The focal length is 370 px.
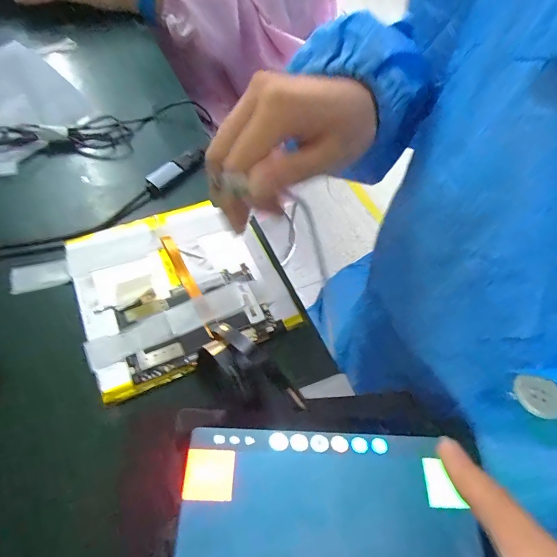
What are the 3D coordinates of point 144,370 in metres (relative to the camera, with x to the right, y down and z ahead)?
(-0.078, 0.054, 0.216)

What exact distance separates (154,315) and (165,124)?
213 mm

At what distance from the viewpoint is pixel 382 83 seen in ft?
0.690

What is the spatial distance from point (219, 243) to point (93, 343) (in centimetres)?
10.6

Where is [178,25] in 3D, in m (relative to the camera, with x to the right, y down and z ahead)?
(-0.115, -0.292, 0.426)

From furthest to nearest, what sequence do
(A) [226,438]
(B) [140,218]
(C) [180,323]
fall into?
(B) [140,218] → (C) [180,323] → (A) [226,438]

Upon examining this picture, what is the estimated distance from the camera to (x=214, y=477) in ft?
0.557

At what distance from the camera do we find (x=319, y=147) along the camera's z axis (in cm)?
18.5

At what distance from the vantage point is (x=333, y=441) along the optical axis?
183 mm

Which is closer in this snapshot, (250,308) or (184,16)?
(250,308)

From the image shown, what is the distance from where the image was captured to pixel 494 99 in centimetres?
17.4

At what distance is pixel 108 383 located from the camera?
213 millimetres

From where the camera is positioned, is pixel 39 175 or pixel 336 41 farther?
pixel 39 175

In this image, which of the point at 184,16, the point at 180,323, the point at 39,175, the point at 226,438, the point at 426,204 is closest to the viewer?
the point at 226,438

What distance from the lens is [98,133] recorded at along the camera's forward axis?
32.9cm

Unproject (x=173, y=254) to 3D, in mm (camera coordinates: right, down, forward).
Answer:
(-74, -17, 262)

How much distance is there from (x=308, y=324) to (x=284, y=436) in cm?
8.1

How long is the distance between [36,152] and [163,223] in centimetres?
13.8

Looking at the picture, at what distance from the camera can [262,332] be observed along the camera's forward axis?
236 millimetres

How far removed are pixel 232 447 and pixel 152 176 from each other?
21.7 centimetres

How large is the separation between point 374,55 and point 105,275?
21.6cm

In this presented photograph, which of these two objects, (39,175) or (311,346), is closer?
(311,346)

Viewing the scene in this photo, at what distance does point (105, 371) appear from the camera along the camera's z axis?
21.5 cm
